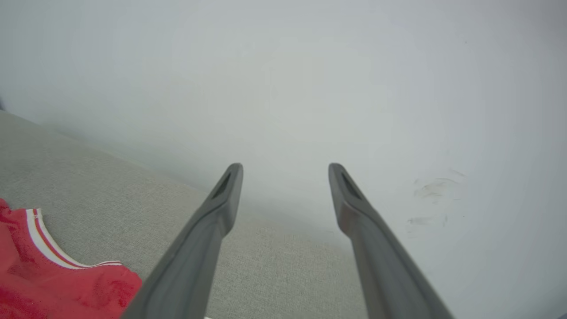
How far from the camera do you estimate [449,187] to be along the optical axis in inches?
18.11

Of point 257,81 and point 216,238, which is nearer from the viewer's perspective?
point 216,238

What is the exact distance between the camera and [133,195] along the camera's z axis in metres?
0.348

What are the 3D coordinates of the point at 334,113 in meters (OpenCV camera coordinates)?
(0.110, -0.093, 0.458)

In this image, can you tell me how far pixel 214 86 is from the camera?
0.495 m

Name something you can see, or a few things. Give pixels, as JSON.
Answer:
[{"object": "garment", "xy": [44, 283]}]

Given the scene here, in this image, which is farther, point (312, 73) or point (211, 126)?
point (211, 126)

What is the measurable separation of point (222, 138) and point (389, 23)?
426 mm

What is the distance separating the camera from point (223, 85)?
0.490 meters

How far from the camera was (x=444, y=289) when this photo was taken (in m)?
0.563

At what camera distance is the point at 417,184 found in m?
0.473

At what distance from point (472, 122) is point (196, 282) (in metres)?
0.532

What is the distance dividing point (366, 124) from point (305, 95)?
0.466ft

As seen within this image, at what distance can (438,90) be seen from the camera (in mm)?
399

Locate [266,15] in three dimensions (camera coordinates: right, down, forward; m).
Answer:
(-0.032, -0.278, 0.419)

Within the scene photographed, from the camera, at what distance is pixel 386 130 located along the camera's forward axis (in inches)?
17.61

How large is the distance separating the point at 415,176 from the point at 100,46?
32.29 inches

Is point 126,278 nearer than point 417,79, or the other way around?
point 126,278
